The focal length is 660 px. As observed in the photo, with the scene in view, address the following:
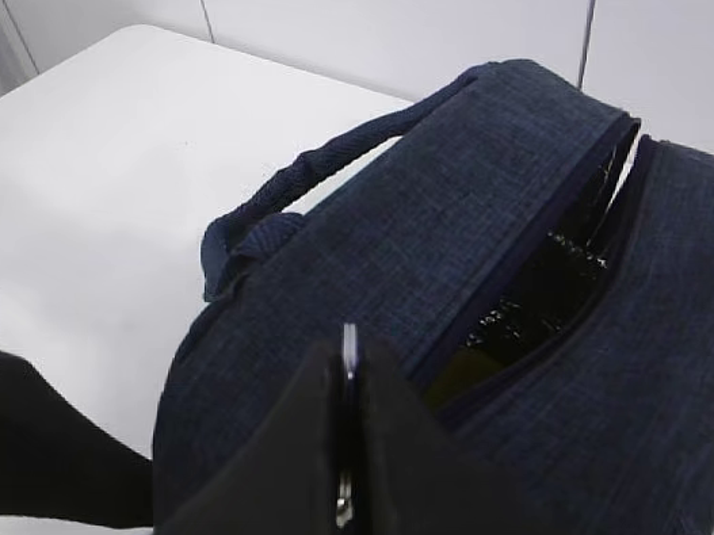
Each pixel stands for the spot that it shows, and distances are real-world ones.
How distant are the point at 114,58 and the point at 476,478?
77.5 centimetres

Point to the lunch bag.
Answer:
(458, 218)

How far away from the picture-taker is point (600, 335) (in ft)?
0.623

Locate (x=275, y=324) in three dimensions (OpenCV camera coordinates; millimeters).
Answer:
(-23, 16, 188)

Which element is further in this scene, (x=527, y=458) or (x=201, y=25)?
(x=201, y=25)

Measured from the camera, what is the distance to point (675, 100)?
463mm

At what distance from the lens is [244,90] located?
66.0 cm

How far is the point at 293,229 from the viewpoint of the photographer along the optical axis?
0.683ft

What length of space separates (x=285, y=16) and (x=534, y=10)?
0.253m

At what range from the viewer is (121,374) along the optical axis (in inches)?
16.96

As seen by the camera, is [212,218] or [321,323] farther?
[212,218]

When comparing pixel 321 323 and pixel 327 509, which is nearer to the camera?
pixel 327 509

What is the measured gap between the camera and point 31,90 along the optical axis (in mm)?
718

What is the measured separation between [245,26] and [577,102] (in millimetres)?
526

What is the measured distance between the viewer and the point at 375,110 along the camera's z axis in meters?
0.604

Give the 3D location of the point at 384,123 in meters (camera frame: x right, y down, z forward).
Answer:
(0.010, -0.051, 0.233)

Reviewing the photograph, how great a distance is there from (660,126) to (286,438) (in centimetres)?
47.5

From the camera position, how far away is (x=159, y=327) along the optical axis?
1.492ft

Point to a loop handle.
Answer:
(281,198)
